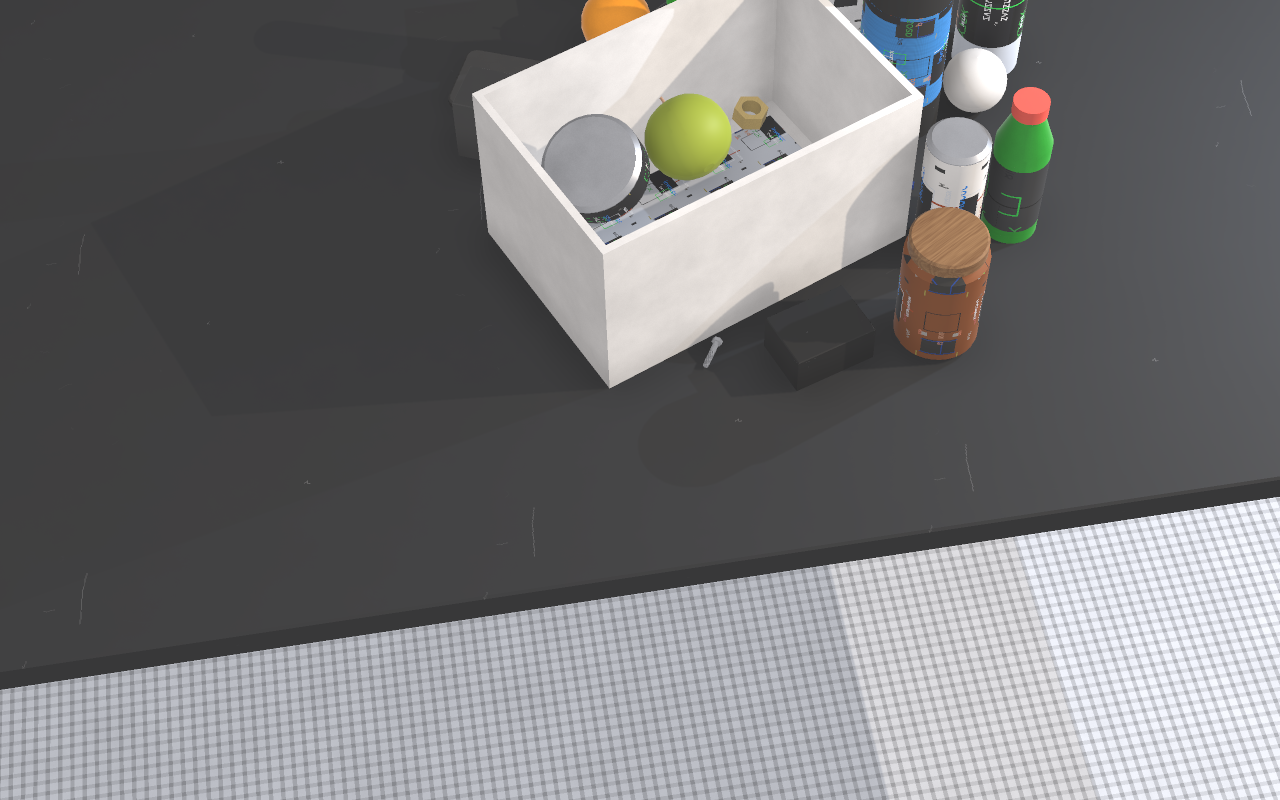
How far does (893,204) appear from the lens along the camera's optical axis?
1.727 meters

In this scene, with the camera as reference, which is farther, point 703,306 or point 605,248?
point 703,306

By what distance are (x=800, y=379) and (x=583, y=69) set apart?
1.020 feet

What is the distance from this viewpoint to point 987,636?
229.5 cm

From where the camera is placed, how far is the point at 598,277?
157.9 centimetres

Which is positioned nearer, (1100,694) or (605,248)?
(605,248)

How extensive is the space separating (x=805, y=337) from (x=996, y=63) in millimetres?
346

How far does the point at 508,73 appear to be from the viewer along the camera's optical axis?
1885 mm

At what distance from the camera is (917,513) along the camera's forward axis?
160.7 centimetres

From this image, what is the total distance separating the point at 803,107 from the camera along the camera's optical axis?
1.818 meters

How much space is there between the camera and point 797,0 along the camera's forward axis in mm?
1735

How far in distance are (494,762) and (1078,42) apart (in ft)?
3.168

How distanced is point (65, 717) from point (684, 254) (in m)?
1.038

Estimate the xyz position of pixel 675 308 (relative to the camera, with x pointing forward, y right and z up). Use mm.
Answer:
(1654, 29, 74)

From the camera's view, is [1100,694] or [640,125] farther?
[1100,694]

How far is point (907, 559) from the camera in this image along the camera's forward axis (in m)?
2.356

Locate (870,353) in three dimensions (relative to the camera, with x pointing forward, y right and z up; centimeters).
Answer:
(169.0, 18.9, 3.8)

